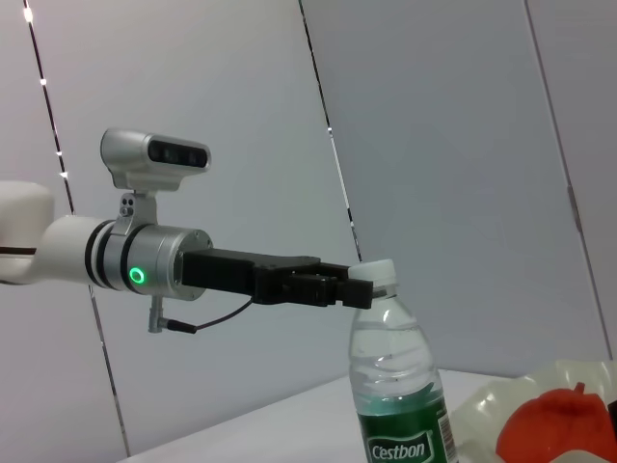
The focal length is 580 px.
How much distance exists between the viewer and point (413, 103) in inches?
29.77

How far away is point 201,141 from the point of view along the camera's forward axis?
0.849 metres

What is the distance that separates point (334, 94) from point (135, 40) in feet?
0.973

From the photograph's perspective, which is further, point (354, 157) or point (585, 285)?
point (354, 157)

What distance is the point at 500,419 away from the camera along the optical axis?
0.480 metres

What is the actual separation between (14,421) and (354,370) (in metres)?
0.554

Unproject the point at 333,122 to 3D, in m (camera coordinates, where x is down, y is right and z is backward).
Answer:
(-0.173, 0.029, -0.921)

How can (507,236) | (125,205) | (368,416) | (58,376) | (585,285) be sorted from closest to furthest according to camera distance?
(368,416) → (125,205) → (585,285) → (507,236) → (58,376)

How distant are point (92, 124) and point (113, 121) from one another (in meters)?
0.028

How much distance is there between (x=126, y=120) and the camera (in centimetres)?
81.1

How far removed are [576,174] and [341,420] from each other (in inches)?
14.94

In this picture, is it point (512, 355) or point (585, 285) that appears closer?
point (585, 285)

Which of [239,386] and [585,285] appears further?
[239,386]

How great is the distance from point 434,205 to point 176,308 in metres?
0.381

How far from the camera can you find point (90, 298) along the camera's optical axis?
778 mm

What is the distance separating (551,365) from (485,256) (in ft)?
0.658

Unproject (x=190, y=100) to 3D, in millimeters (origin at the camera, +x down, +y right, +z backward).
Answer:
(-191, -180, -848)

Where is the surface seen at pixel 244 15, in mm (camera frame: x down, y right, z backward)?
(-329, -107, -892)

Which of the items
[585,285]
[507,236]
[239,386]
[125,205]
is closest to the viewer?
[125,205]

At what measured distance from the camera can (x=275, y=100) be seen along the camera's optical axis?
0.899 meters

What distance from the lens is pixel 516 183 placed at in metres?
0.642

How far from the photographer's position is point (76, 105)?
788 millimetres

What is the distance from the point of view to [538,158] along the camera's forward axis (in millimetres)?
612
